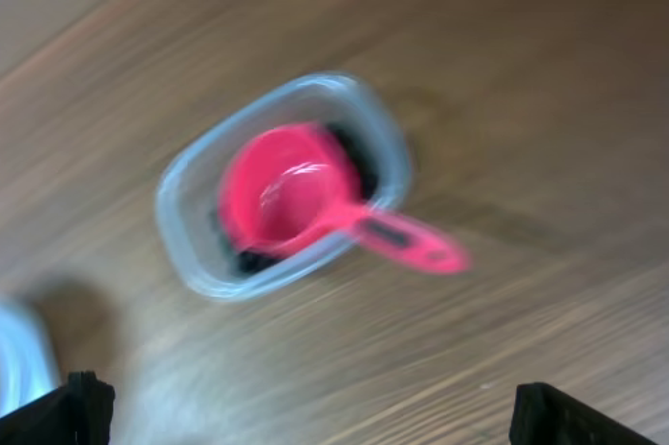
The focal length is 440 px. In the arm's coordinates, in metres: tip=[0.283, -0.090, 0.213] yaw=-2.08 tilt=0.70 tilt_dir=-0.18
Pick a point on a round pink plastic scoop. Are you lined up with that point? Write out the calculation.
Round pink plastic scoop: pixel (292, 201)
Where the gripper would land if lowered straight down: (398, 363)
Error right in the picture ≈ -0.073 m
Error up in the picture ≈ 0.117 m
Picture right, in the arm's axes = (cos(yaw), sin(yaw)) = (cos(-2.08), sin(-2.08)) = (-0.487, -0.873)
Picture up, in the arm's axes = (-sin(yaw), cos(yaw)) = (0.873, -0.487)
Move = error right × picture right + error up × picture up = -0.073 × (-0.487, -0.873) + 0.117 × (0.873, -0.487) = (0.138, 0.007) m
Target = tip + move = (0.283, -0.090) + (0.138, 0.007) = (0.421, -0.083) m
Distance to move = √(0.138² + 0.007²) = 0.138 m
Lined up (within 0.02 m)? 0.138 ≥ 0.02, so no
